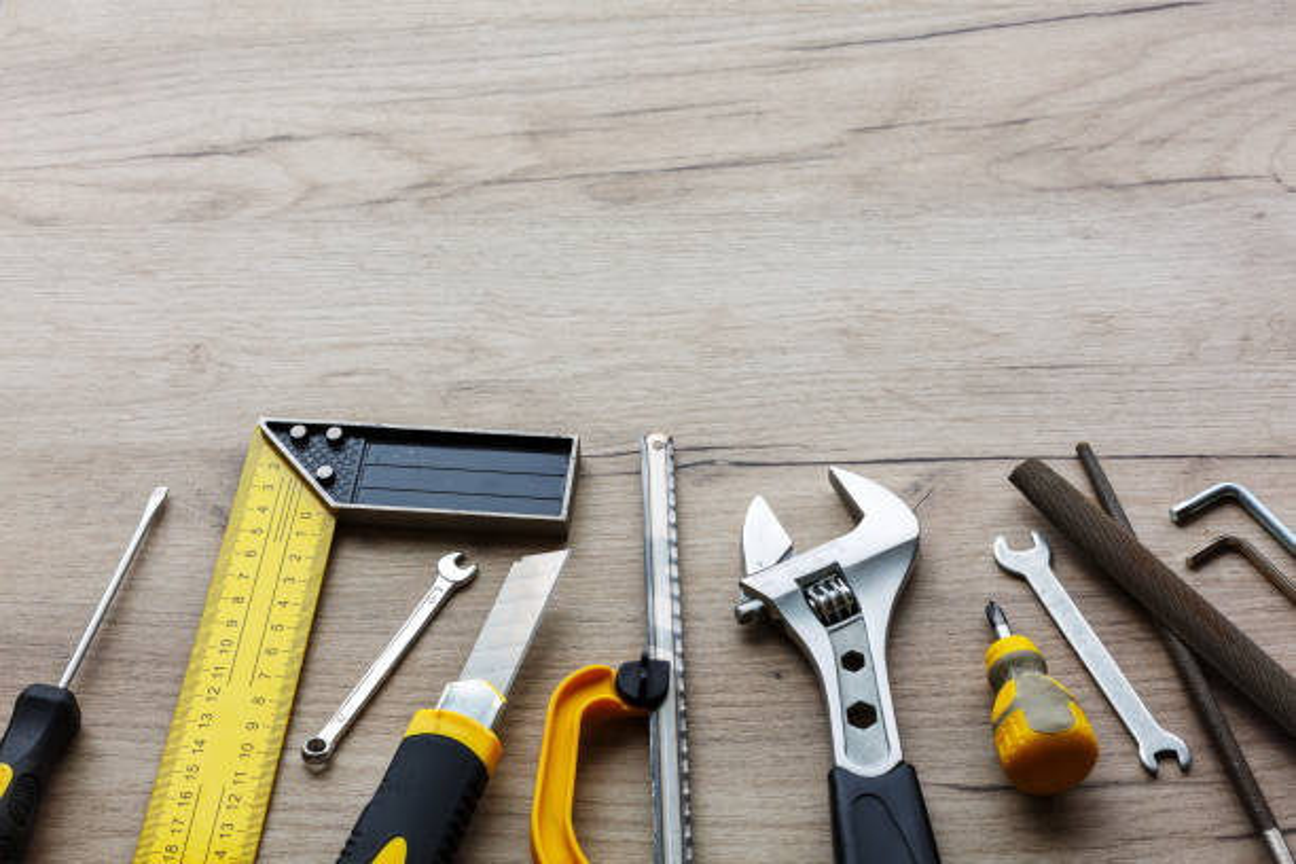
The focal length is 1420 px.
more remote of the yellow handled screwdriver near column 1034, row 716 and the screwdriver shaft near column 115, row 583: screwdriver shaft
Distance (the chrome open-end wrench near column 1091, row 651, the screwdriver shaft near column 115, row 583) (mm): 390
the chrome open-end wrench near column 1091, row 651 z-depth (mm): 548
